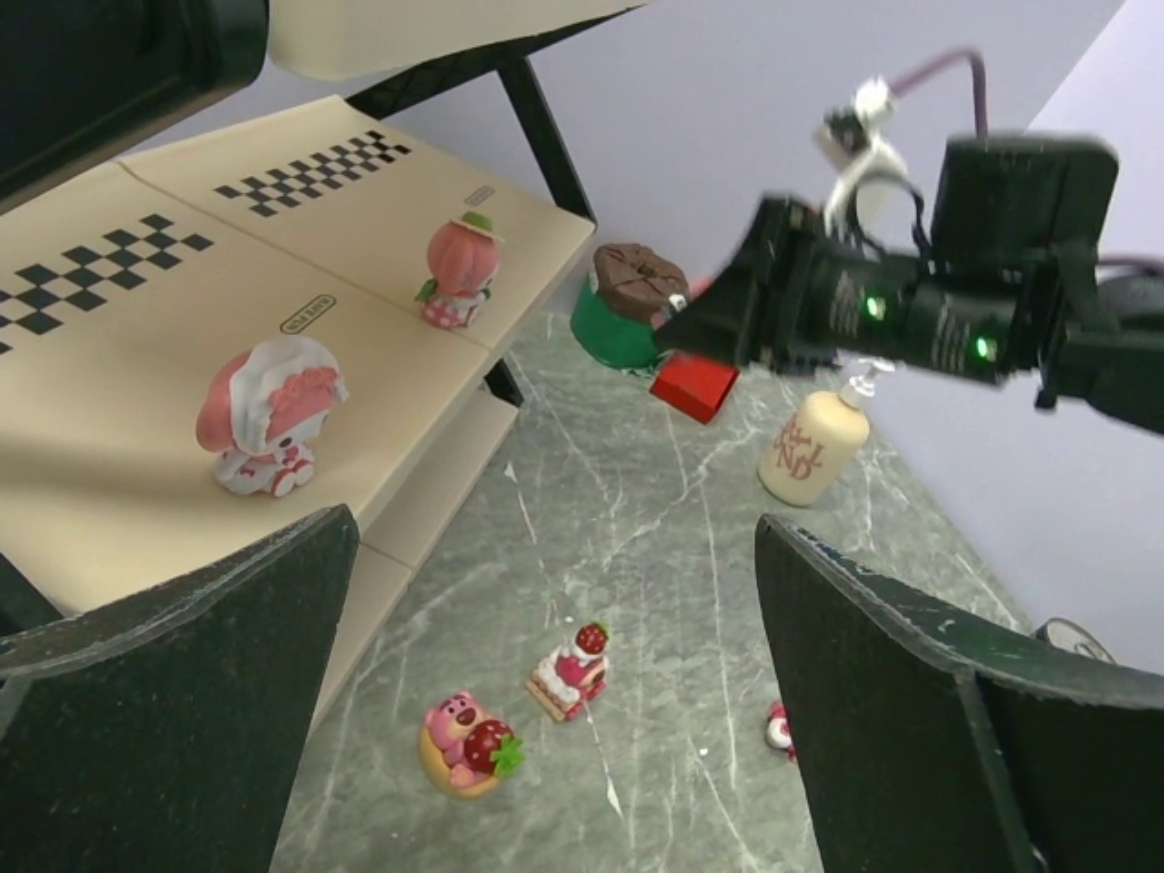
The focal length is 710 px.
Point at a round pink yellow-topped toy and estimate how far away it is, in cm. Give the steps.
Position in the image: (470, 750)
Opposite edges: (431, 781), (493, 719)
Span in pixels = sqrt((493 - 431)^2 + (781 - 719)^2) = 88 px
Actual span ≈ 5.7 cm
Depth = focal length * actual span / span in pixels = 710 * 5.7 / 88 = 46.0 cm
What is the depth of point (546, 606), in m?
0.580
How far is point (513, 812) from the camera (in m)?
0.453
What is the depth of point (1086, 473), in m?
0.819
